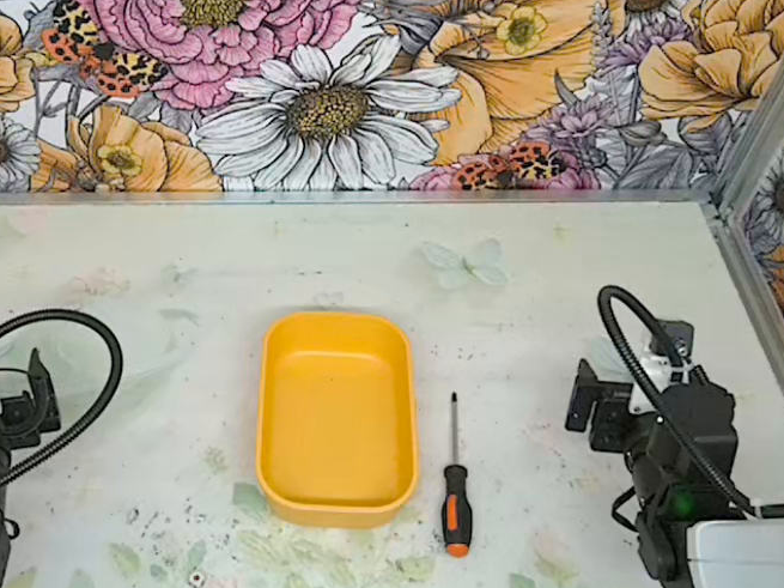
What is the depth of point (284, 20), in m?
1.072
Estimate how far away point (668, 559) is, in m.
0.716
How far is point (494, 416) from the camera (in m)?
1.031
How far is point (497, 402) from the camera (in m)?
1.046
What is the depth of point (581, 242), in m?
1.211
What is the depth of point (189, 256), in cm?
119.0
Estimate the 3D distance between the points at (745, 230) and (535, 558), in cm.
63.1
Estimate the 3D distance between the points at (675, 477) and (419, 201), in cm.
60.5
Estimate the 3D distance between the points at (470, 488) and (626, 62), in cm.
56.0
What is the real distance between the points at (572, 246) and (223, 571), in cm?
63.7
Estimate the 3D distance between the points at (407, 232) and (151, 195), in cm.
36.2
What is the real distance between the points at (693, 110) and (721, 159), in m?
0.111
